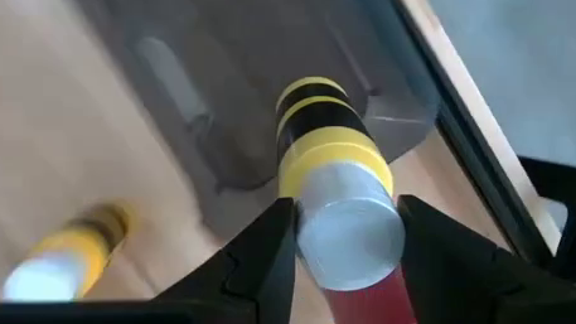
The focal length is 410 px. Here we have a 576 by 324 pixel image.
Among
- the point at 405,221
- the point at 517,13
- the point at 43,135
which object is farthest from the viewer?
the point at 517,13

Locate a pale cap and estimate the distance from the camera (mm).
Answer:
[330,172], 110 mm

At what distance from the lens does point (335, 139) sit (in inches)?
4.84

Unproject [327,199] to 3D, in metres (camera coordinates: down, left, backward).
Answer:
(0.009, -0.010, -0.099)

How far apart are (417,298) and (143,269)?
0.239 metres

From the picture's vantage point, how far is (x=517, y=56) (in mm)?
1174

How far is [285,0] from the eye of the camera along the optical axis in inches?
10.67

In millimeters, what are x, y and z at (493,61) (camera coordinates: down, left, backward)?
(-302, -616, -1168)

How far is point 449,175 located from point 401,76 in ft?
0.279

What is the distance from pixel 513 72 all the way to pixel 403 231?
1303 mm

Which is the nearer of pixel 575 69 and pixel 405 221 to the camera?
pixel 405 221

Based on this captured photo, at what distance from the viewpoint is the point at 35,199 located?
0.890 feet

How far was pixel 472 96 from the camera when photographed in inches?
11.57

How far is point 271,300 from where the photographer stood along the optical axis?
0.071 meters

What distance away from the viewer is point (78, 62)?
0.862 ft

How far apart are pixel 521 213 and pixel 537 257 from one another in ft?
0.136

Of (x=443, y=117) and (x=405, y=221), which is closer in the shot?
(x=405, y=221)

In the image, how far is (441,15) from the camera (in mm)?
1131
